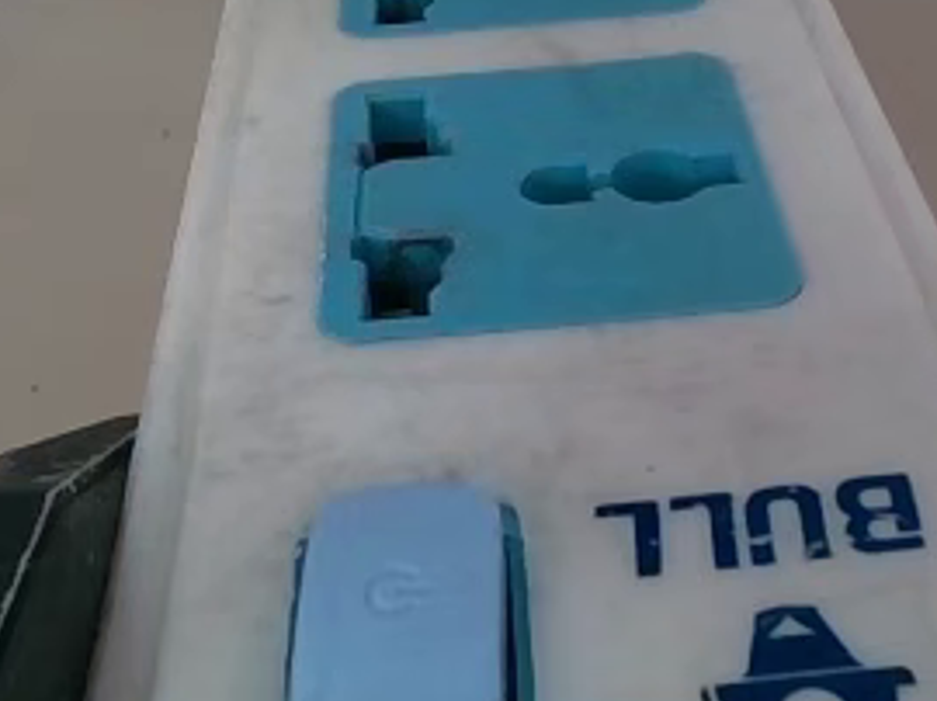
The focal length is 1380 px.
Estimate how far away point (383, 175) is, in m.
0.10
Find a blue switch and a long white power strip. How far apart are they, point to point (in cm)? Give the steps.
Blue switch: pixel (400, 633), depth: about 6.8 cm
Long white power strip: pixel (563, 282), depth: about 9.1 cm
Offset across the image: about 2.1 cm
Depth offset = 9.1 - 6.8 = 2.3 cm
Total distance = sqrt(offset across the image^2 + depth offset^2) = sqrt(2.1^2 + 2.3^2) = 3.1 cm
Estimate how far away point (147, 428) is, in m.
0.09
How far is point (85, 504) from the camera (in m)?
0.08
